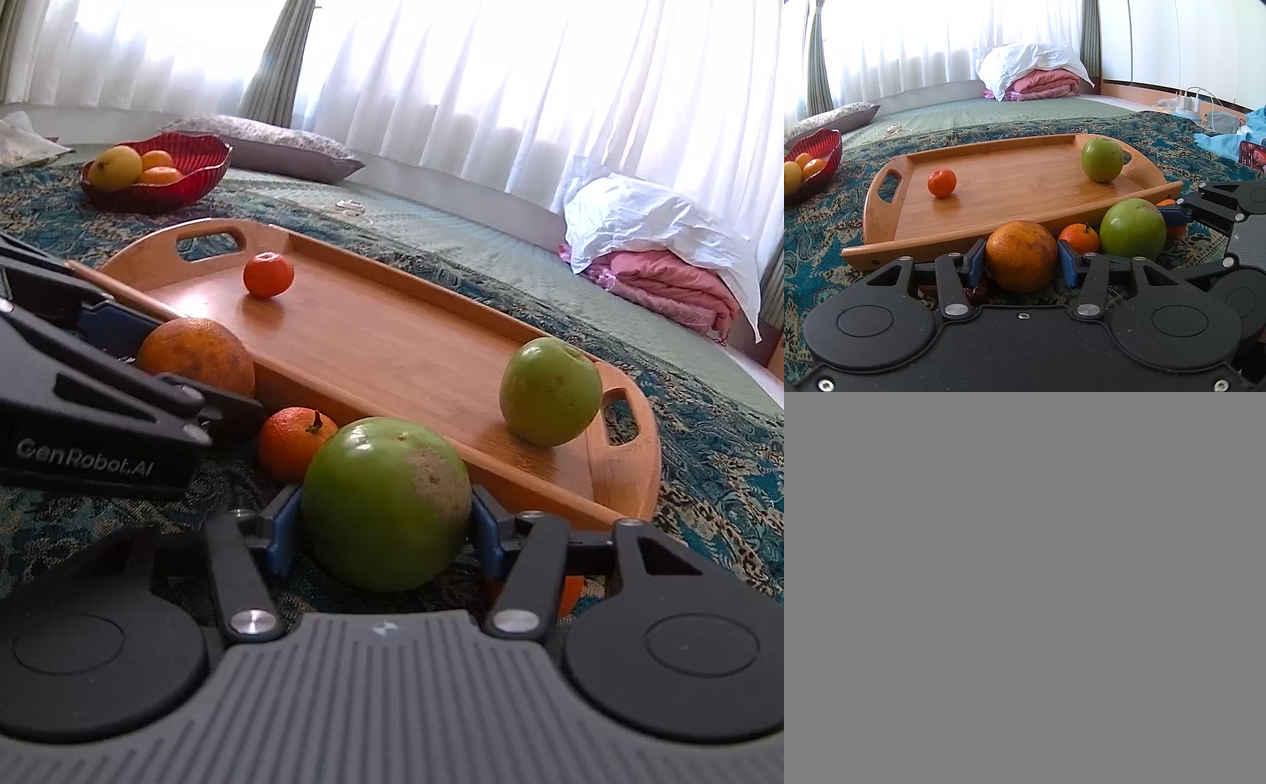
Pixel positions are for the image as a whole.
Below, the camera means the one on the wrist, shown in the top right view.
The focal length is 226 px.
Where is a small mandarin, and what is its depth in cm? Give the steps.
Position in the image: (1081, 238)
Edge pixels: (1065, 227), (1098, 249)
Size in the image = √((1098 − 1065)² + (249 − 227)²) = 40 px
True size ≈ 3.2 cm
Distance from the camera = focal length × true size / size in the image = 226 × 3.2 / 40 = 18.1 cm
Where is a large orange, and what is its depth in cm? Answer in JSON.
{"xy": [1021, 256], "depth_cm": 12.7}
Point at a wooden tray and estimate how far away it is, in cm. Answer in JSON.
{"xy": [952, 241], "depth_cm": 16.9}
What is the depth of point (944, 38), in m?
1.299
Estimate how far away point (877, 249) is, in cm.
15.0
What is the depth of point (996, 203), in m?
0.248
